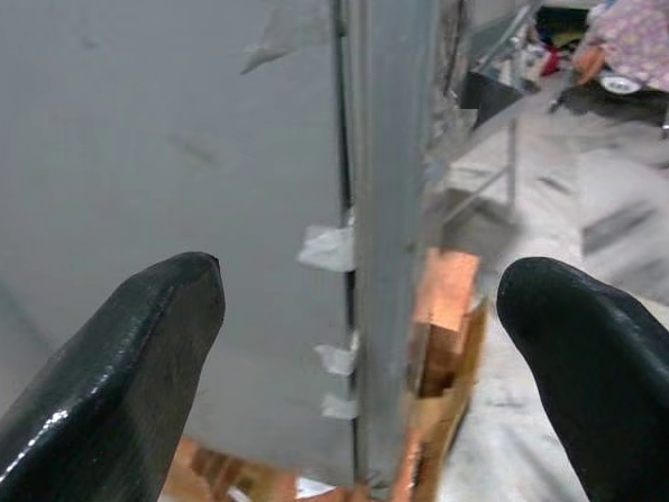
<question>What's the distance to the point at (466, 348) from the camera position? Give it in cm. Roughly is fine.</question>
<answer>I'd say 93 cm.</answer>
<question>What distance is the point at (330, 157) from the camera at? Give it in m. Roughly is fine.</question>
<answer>The camera is 0.23 m from the point at (330, 157).</answer>
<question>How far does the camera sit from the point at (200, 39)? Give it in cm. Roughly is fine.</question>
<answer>Roughly 21 cm from the viewpoint.</answer>
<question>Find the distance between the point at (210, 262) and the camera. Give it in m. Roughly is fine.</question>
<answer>About 0.09 m from the camera.</answer>
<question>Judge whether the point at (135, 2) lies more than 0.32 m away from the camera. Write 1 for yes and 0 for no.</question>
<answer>0</answer>
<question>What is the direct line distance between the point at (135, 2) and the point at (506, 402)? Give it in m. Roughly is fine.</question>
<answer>Roughly 0.90 m.</answer>
